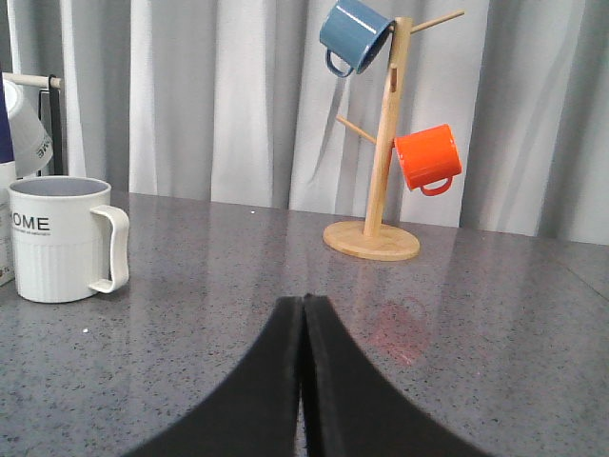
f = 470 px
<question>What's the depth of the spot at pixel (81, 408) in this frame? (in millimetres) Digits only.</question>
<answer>295</answer>
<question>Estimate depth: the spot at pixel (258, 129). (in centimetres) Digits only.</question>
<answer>74.0</answer>
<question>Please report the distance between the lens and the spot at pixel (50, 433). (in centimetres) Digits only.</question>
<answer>27.3</answer>
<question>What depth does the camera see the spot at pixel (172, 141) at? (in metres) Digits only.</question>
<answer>0.782</answer>
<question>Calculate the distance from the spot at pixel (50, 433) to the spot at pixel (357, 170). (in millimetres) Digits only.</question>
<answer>579</answer>
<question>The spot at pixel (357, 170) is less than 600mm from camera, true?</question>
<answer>No</answer>
